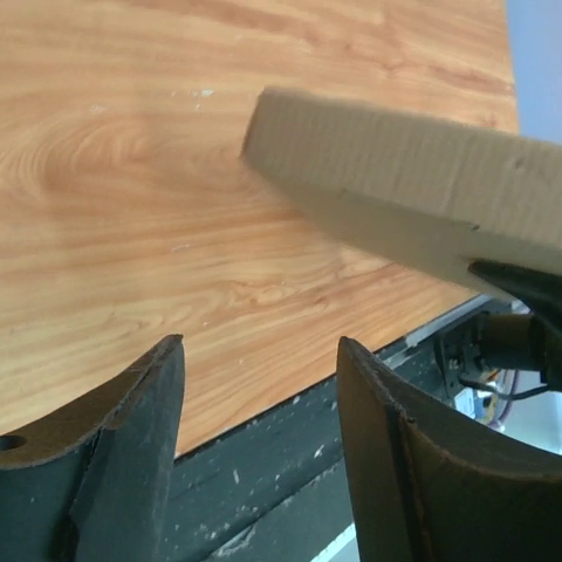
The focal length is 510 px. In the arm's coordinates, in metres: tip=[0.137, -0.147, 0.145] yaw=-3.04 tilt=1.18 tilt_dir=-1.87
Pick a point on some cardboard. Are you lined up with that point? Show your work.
Cardboard: at (436, 192)
Where the gripper would land, going straight down: (66, 344)
Gap right in the picture ≈ 0.055 m
Gap up in the picture ≈ 0.053 m
Picture right, in the arm's axes = (cos(yaw), sin(yaw)) = (cos(-3.04), sin(-3.04)) = (-0.995, -0.101)
Picture up, in the arm's axes = (-sin(yaw), cos(yaw)) = (0.101, -0.995)
Move = gap right × picture right + gap up × picture up = 0.055 × (-0.995, -0.101) + 0.053 × (0.101, -0.995) = (-0.049, -0.058) m
New position = tip + move = (0.137, -0.147) + (-0.049, -0.058) = (0.088, -0.205) m
Distance to move = √((-0.049)² + (-0.058)²) = 0.076 m
Lined up (within 0.02 m)? 0.076 ≥ 0.02, so no
